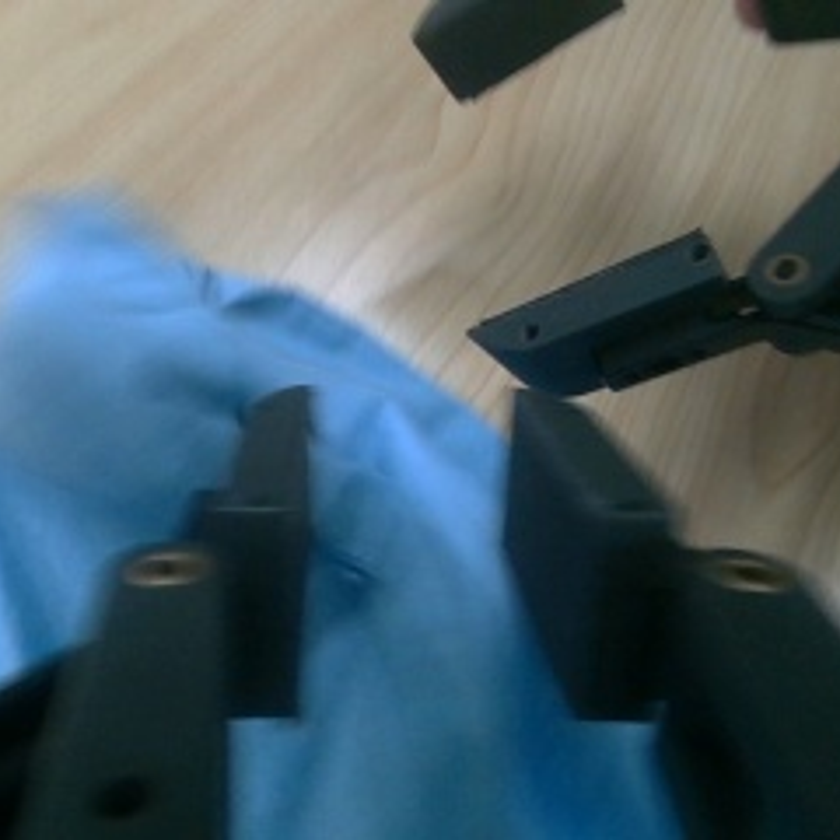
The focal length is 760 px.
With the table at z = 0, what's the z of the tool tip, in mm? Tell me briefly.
The drop is 62 millimeters.

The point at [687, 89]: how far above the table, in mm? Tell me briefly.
Its height is 0 millimeters.

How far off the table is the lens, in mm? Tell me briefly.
It's 168 millimeters up.

